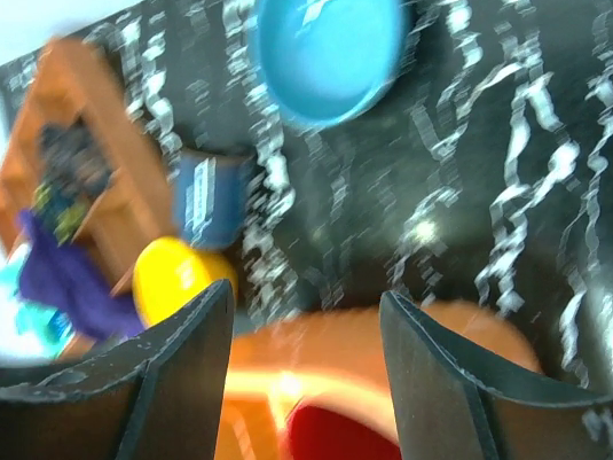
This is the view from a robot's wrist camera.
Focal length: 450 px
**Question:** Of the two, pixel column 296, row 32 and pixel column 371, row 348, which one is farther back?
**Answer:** pixel column 296, row 32

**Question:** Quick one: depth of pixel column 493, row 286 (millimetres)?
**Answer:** 304 mm

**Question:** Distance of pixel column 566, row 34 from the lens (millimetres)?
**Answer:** 254 mm

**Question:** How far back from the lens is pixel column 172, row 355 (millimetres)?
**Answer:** 88 mm

